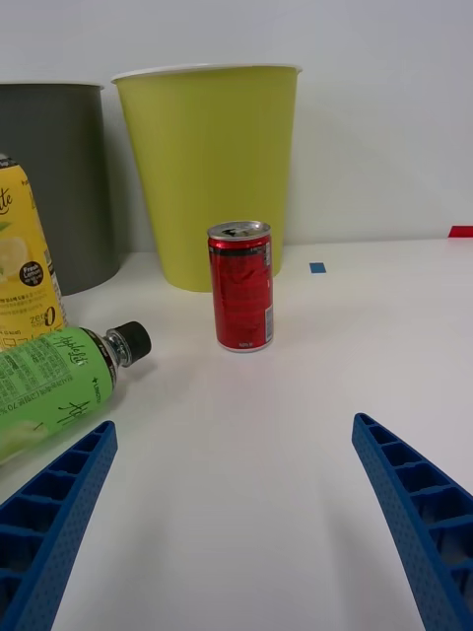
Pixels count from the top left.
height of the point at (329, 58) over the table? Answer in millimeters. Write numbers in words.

two hundred forty-five millimetres

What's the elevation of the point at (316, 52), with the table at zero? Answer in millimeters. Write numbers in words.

two hundred fifty-two millimetres

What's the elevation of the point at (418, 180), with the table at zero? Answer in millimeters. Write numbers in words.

eighty-nine millimetres

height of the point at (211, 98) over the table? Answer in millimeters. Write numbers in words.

two hundred two millimetres

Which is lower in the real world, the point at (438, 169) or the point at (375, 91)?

the point at (438, 169)

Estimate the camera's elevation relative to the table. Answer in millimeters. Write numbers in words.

one hundred eighty-nine millimetres

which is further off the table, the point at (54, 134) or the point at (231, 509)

the point at (54, 134)

